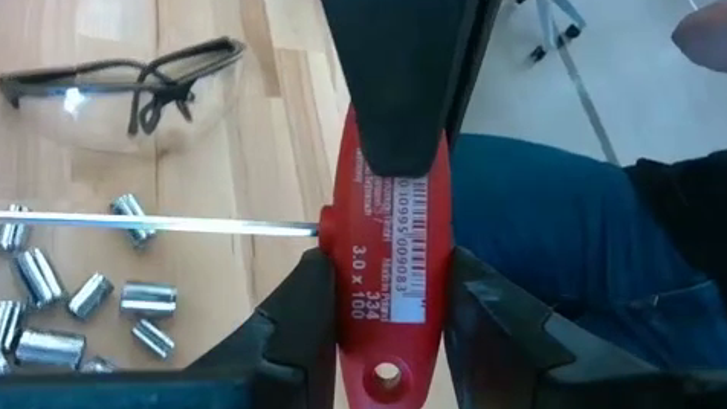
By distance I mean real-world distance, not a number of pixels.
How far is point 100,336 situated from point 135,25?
8.06 inches

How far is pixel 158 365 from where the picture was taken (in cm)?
24.5

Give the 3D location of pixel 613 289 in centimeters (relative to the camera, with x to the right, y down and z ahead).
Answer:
(30.6, 10.3, 62.0)

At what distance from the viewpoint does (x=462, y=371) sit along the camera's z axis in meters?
0.089

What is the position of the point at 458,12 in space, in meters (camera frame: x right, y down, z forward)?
(0.015, -0.030, 0.076)

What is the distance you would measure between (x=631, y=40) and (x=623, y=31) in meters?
0.065

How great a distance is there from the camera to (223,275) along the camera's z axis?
278mm

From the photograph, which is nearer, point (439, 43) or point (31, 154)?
point (439, 43)

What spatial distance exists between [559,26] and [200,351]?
2537 millimetres

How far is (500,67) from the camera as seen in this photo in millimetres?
2023

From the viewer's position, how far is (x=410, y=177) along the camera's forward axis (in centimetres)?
9.6

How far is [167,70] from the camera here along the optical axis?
31.5 centimetres

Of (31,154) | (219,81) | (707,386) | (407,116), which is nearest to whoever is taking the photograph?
(707,386)

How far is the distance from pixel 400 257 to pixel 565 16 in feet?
8.810

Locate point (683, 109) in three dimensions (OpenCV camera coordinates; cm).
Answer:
(165.5, -49.6, 258.4)

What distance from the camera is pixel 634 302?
2.002ft

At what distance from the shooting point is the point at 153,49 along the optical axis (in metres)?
0.319

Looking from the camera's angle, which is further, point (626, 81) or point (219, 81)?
point (626, 81)

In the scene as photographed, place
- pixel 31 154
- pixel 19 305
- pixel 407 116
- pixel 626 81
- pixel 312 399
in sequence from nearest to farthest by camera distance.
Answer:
pixel 312 399 < pixel 407 116 < pixel 19 305 < pixel 31 154 < pixel 626 81

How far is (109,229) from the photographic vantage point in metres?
0.259

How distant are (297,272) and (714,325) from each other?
63.6cm

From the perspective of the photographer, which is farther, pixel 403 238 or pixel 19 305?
pixel 19 305

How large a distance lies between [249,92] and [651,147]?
2.389 m
